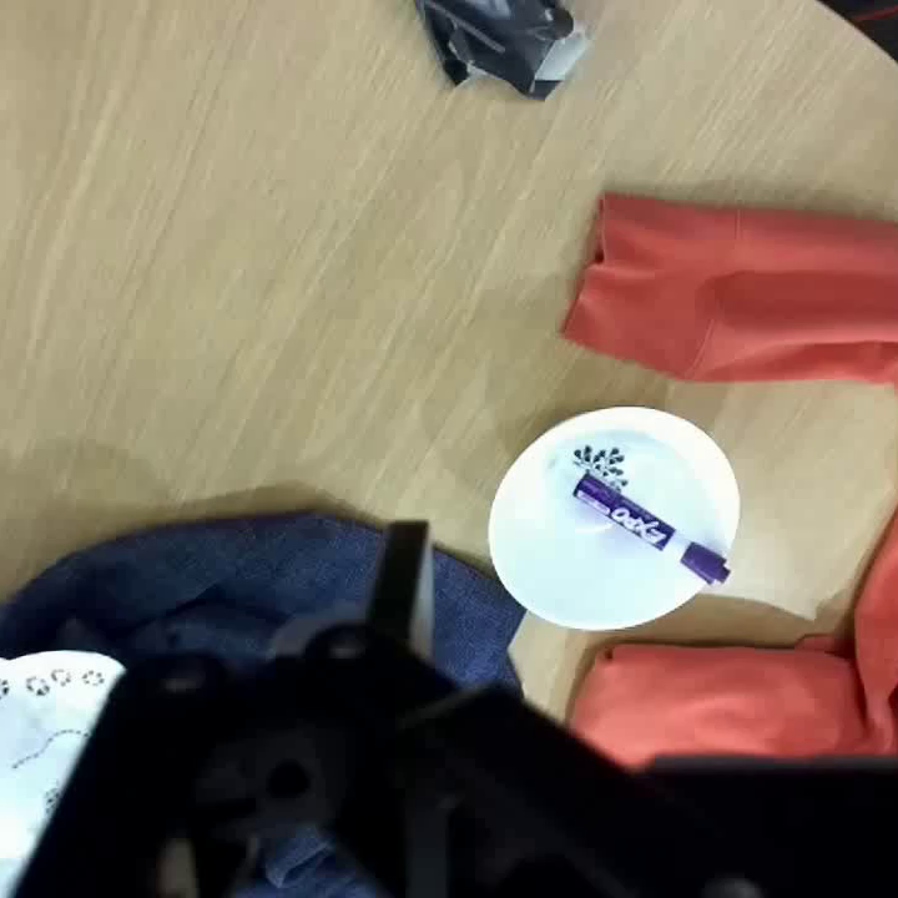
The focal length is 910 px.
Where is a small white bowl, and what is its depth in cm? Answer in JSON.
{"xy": [551, 568], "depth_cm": 57.6}
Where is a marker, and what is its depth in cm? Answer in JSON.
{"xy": [622, 511], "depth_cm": 55.7}
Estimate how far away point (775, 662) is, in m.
0.647
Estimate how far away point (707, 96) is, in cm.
48.9
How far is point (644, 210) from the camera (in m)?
0.500
